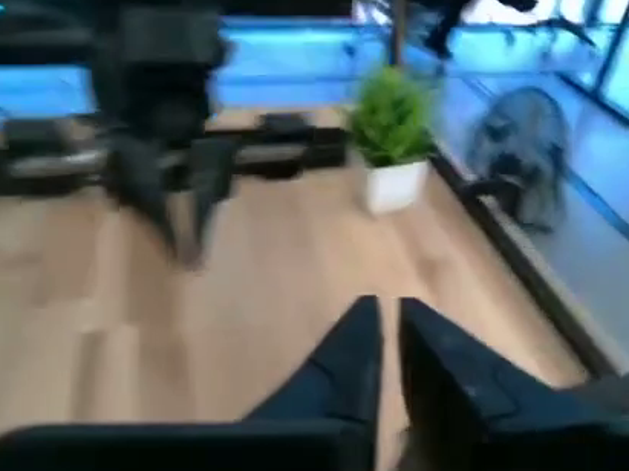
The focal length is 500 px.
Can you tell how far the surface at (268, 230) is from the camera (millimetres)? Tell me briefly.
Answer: The estimated depth of the surface at (268, 230) from the camera is 549 millimetres.
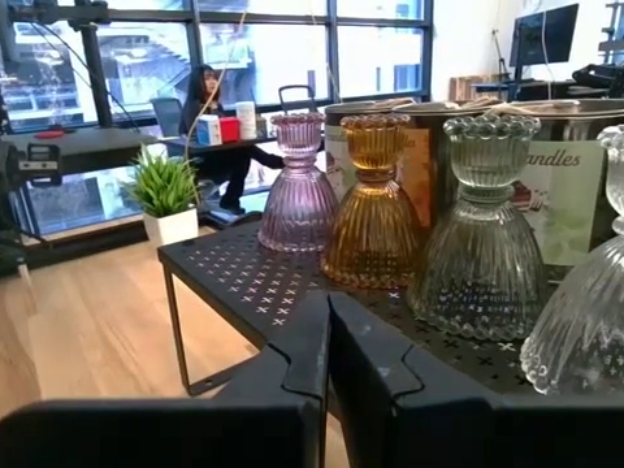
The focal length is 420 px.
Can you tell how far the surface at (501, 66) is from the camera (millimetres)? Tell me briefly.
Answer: The estimated depth of the surface at (501, 66) from the camera is 6017 millimetres.
